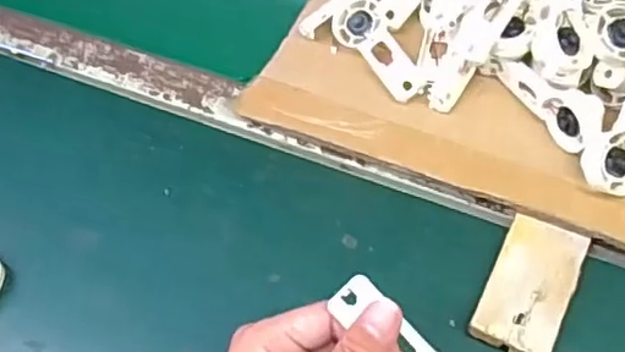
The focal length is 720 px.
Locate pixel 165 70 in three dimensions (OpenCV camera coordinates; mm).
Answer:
(-117, -85, 576)

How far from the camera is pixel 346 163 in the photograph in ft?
1.70

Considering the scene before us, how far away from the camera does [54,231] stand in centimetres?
51.1

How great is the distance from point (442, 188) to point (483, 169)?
32mm

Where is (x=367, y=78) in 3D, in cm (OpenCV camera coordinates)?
(4.0, -7.1, 52.9)

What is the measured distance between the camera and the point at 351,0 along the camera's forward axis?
55.5cm

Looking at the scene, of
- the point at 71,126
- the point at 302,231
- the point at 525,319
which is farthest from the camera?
the point at 71,126

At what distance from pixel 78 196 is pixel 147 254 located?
0.248ft

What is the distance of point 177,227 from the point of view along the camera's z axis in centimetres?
50.2

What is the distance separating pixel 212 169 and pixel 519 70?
8.96 inches

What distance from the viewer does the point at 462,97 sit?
1.701ft

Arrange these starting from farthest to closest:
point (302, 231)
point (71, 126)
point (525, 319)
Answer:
point (71, 126)
point (302, 231)
point (525, 319)

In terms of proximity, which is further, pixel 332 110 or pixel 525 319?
pixel 332 110

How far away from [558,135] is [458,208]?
8.1 centimetres

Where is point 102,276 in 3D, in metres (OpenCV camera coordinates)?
(-0.143, 0.068, 0.489)

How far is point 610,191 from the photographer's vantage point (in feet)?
1.48

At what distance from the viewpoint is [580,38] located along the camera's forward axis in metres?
0.48

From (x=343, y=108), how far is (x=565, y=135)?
0.501 ft

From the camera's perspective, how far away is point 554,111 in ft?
1.59

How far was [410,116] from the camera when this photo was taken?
51.4 centimetres

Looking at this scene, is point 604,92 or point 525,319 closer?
point 525,319

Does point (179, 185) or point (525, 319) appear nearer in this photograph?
point (525, 319)

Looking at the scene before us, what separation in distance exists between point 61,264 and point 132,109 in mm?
131
